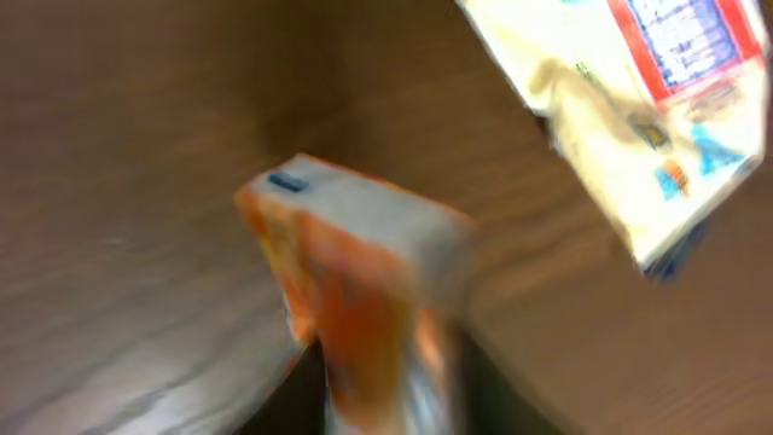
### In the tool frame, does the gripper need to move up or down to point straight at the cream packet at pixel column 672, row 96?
up

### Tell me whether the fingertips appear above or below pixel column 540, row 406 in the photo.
above

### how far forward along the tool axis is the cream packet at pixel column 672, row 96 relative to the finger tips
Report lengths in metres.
approximately 0.105 metres

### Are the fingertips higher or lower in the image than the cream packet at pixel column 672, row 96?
lower

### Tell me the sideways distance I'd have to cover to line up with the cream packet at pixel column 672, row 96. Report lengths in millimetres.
right: 126 millimetres

